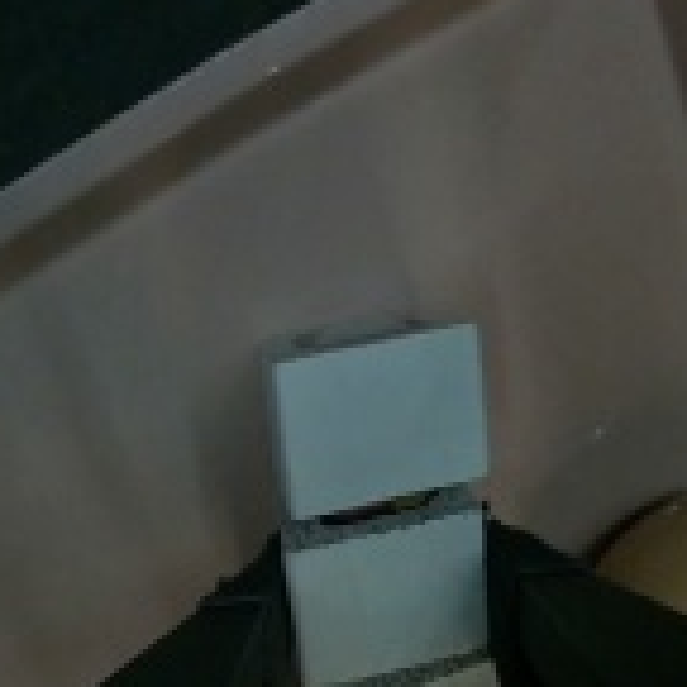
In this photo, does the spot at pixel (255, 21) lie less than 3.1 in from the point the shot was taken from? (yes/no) No
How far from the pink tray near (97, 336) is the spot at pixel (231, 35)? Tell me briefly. Roughly 2.0 in in a straight line.
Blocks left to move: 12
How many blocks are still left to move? 12 blocks
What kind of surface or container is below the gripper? It looks like a pale, smooth tray or bin with a raised rim, next to a dark area.
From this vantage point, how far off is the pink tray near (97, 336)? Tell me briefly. The pink tray near (97, 336) sits about 6.0 in away.
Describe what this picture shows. A blurry, dim view from above shows pale rectangular blocks lined up between two dark gripper fingers, over a pale tray with a round yellowish object at the right edge.
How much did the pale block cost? The photo can't tell that.
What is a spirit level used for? It is used to check whether a surface is perfectly horizontal or vertical.
